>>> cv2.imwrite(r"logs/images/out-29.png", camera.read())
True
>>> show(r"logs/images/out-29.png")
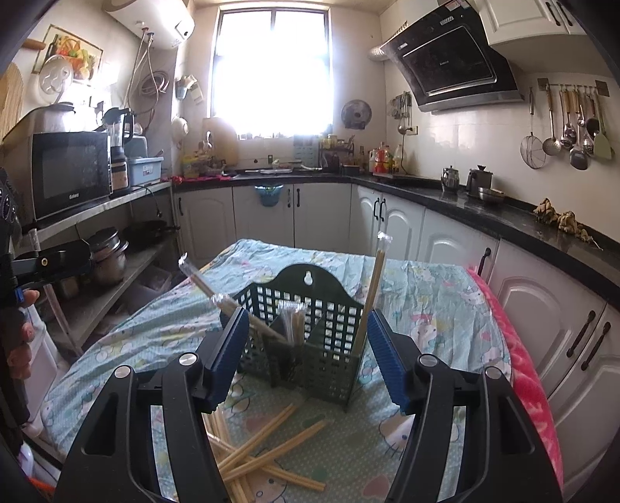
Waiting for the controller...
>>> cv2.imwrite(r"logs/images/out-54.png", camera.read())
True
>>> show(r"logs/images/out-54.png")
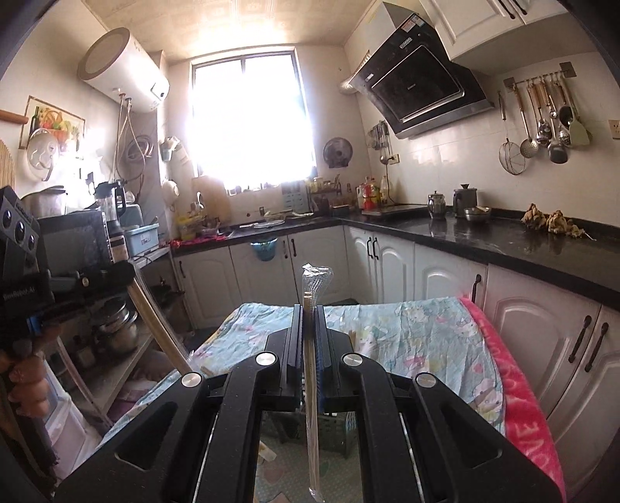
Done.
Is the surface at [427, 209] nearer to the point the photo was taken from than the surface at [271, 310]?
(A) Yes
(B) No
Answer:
(B) No
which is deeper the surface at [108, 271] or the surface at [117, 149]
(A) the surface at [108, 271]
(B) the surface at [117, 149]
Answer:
(B) the surface at [117, 149]
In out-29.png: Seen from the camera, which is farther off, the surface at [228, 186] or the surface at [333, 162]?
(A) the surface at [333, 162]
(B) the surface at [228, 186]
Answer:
(A) the surface at [333, 162]
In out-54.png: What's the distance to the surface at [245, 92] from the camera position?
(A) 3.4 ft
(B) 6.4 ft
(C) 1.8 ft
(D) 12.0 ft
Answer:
(B) 6.4 ft
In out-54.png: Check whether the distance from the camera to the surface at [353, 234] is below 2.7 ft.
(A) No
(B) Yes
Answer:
(A) No
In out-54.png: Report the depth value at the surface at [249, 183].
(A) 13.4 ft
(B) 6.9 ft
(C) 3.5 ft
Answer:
(B) 6.9 ft
